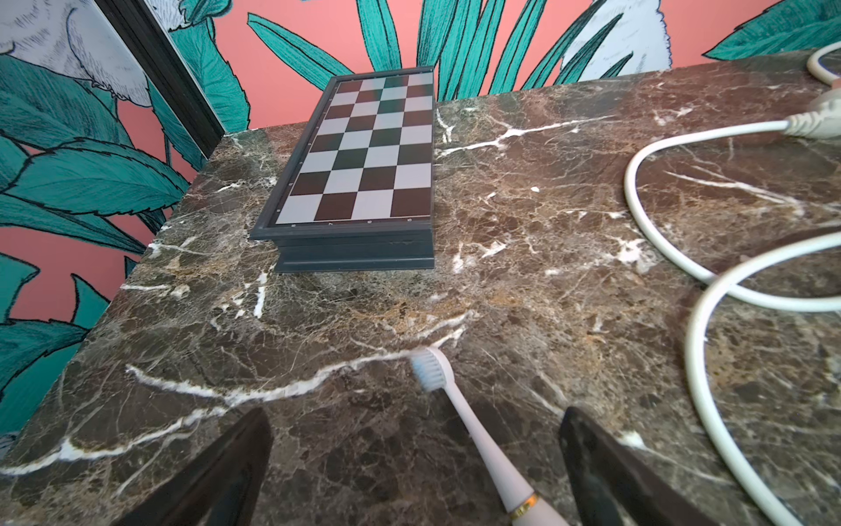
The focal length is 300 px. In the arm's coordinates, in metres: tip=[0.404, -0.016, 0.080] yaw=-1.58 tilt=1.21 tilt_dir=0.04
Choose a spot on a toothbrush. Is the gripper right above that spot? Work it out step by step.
Toothbrush: at (530, 510)
Going straight down, the gripper lands at: (432, 462)
Gap right in the picture ≈ 0.039 m
Gap up in the picture ≈ -0.019 m
Picture right, in the arm's axes = (cos(yaw), sin(yaw)) = (cos(-1.58), sin(-1.58)) = (-0.009, -1.000)
Picture up, in the arm's axes = (-sin(yaw), cos(yaw)) = (1.000, -0.009)
Move = gap right × picture right + gap up × picture up = 0.039 × (-0.009, -1.000) + (-0.019) × (1.000, -0.009) = (-0.019, -0.039) m
Target = tip + move = (0.404, -0.016) + (-0.019, -0.039) = (0.385, -0.055) m
Length of the move = √((-0.019)² + (-0.039)²) = 0.043 m
Lined up (within 0.02 m)? 0.043 ≥ 0.02, so no
